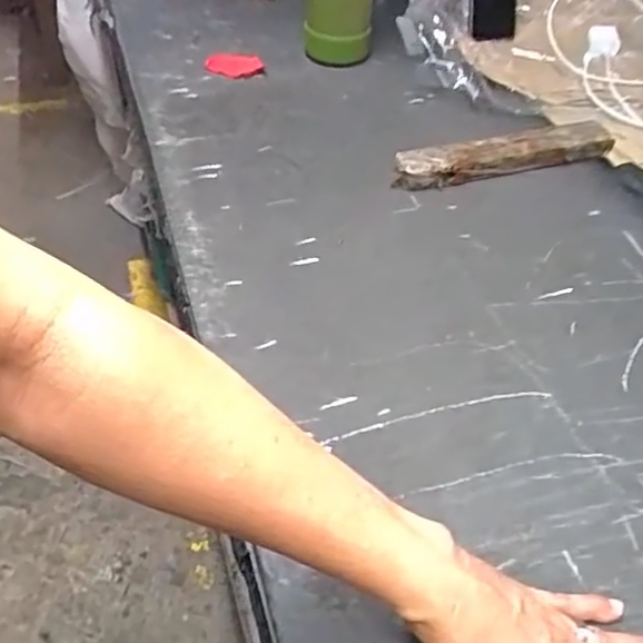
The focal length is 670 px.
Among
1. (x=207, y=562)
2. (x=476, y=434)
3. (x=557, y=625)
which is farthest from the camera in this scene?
(x=207, y=562)

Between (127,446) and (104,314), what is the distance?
5.7 cm

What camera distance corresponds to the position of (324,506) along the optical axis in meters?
0.322

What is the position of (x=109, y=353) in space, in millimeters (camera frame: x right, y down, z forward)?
(-88, 13, 277)

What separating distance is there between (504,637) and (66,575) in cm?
117.9

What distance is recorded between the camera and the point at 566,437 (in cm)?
53.3

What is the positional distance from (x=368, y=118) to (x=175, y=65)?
0.935ft

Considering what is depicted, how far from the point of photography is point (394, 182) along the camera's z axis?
76.4 centimetres

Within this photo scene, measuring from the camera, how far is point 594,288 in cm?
66.6

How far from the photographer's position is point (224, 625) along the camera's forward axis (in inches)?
49.91

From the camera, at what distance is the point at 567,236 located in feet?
2.393

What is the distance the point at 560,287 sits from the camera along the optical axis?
0.664m

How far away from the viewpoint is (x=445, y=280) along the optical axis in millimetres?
671

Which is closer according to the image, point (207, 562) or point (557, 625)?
point (557, 625)

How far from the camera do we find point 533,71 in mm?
1037

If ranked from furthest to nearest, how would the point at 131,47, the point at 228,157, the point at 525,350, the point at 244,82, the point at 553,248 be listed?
the point at 131,47 > the point at 244,82 > the point at 228,157 > the point at 553,248 > the point at 525,350

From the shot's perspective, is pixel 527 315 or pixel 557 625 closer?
pixel 557 625

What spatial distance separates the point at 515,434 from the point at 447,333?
0.393 feet

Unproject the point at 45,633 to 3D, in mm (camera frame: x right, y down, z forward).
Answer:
(-513, 579, 1245)

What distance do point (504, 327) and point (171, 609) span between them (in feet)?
3.207

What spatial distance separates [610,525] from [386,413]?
180 millimetres

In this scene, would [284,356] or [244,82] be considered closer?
[284,356]

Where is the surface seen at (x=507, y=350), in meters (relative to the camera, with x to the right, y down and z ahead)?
(0.165, 0.026, 0.596)
